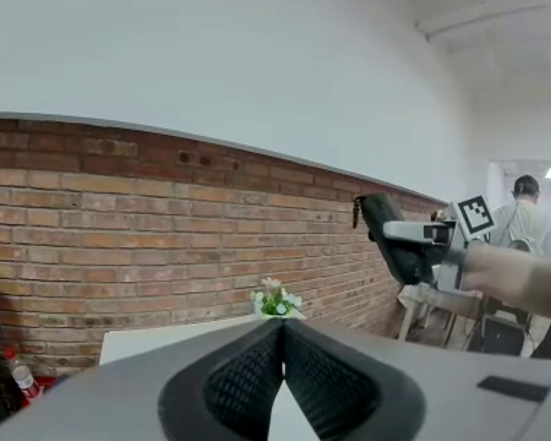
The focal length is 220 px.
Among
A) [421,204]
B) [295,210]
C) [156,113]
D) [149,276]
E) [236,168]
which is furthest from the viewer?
[421,204]

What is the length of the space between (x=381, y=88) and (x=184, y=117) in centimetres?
105.1

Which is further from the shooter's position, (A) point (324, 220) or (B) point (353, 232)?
(B) point (353, 232)

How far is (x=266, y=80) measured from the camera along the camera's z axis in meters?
0.67

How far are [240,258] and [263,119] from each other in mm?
537

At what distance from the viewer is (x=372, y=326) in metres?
1.58

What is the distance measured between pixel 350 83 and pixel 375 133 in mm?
290

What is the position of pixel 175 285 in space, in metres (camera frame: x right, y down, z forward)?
(-0.366, 0.241, 0.750)

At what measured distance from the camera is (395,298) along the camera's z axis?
172.8 cm

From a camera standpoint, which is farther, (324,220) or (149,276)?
(324,220)

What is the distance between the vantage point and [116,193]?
607 mm

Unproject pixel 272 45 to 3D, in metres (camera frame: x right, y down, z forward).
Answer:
(-0.010, -0.630, 0.659)

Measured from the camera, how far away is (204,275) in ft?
2.64

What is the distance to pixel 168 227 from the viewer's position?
28.04 inches

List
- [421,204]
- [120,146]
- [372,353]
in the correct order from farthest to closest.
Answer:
[421,204] > [120,146] > [372,353]

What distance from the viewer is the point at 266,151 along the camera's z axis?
2.405ft

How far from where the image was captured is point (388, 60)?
1044mm

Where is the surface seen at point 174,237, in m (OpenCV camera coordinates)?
(-0.355, 0.062, 0.727)

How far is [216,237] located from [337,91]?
80.2 centimetres

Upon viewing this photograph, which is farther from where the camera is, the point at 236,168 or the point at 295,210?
the point at 295,210

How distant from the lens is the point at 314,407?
0.08 meters

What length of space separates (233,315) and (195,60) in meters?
0.96

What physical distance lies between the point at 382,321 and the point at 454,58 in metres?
3.09
